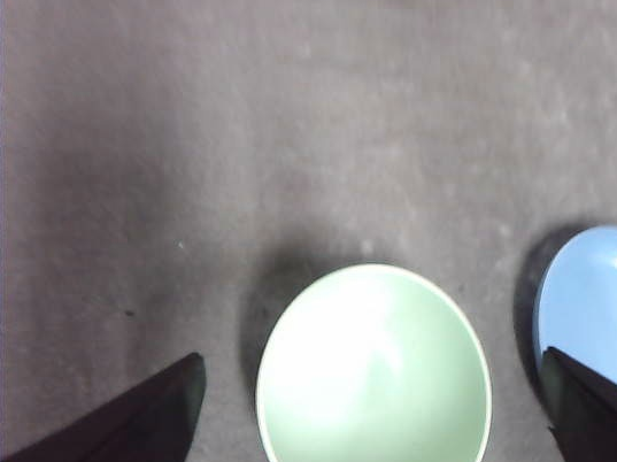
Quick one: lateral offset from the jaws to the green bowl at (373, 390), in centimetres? 0.2 left
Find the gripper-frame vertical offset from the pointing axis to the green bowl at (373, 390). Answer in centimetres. 13.6 down
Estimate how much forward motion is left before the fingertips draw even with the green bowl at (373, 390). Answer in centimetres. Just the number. 17.4
